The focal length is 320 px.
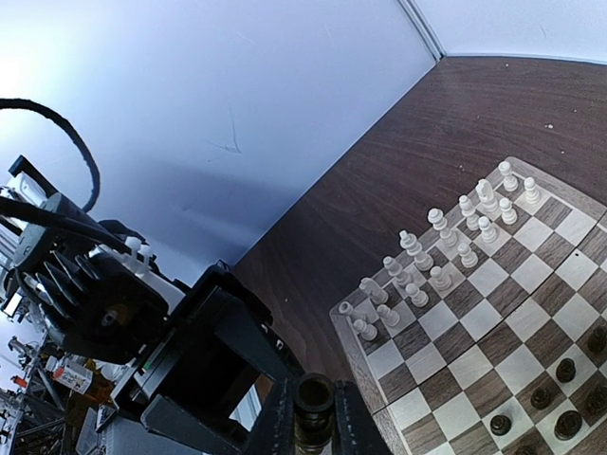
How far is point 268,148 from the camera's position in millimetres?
645

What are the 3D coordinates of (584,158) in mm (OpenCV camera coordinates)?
(316, -76, 268)

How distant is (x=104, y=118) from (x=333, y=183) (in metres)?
0.462

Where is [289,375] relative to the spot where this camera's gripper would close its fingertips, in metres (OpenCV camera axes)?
(-0.010, 0.011, 0.038)

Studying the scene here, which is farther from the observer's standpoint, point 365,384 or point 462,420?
point 365,384

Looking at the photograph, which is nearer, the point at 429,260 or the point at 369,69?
the point at 429,260

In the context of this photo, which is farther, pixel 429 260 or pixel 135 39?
pixel 135 39

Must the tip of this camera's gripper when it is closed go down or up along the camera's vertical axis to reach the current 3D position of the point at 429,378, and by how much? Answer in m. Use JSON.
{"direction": "down", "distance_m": 0.076}

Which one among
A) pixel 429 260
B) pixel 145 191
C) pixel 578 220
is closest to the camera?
pixel 578 220

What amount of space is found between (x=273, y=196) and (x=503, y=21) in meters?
0.600

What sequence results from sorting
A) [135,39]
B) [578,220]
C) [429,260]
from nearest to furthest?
[578,220]
[429,260]
[135,39]

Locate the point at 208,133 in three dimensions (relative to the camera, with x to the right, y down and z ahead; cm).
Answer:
(-19.6, -18.0, 59.1)

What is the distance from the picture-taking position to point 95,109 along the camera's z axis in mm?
494

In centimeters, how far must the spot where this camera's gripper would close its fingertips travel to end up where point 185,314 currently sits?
9.3

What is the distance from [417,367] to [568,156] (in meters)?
0.295

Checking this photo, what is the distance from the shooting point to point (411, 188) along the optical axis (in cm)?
44.7

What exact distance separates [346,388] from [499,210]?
0.939 feet

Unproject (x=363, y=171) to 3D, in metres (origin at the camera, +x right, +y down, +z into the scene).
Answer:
(0.097, -0.096, 0.558)

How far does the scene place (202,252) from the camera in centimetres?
67.7

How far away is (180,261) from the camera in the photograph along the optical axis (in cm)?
66.6

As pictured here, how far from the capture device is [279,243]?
1.930ft

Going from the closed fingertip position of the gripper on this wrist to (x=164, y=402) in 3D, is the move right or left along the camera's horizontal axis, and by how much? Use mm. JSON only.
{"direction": "left", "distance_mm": 67}

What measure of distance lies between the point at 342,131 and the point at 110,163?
0.493m

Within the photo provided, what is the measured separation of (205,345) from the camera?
14.7cm

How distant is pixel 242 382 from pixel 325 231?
0.361 meters

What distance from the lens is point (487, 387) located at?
0.201 metres

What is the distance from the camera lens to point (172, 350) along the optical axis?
0.141 metres
